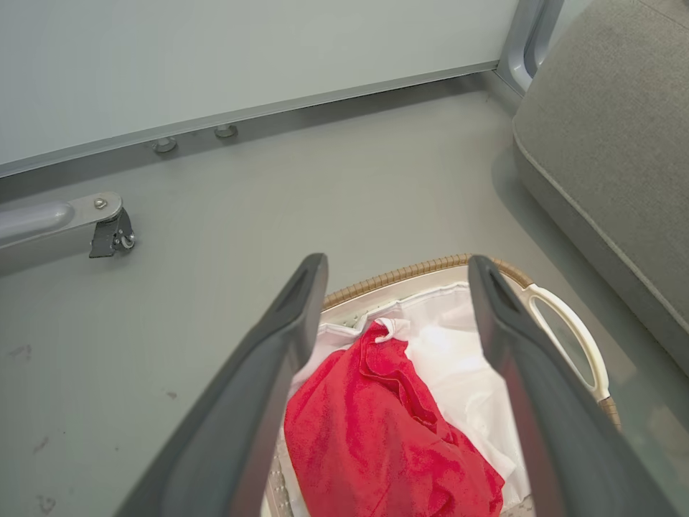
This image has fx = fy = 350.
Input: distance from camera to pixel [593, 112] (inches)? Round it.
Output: I'd say 14 inches.
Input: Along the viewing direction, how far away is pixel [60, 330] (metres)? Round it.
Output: I'd estimate 0.47 metres.
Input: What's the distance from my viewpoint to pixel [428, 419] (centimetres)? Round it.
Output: 31 centimetres or so.
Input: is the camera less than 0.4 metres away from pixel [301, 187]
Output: nope
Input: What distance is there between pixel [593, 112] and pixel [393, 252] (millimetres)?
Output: I'd say 311 millimetres.
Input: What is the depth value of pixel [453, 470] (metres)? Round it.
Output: Its depth is about 0.26 metres.
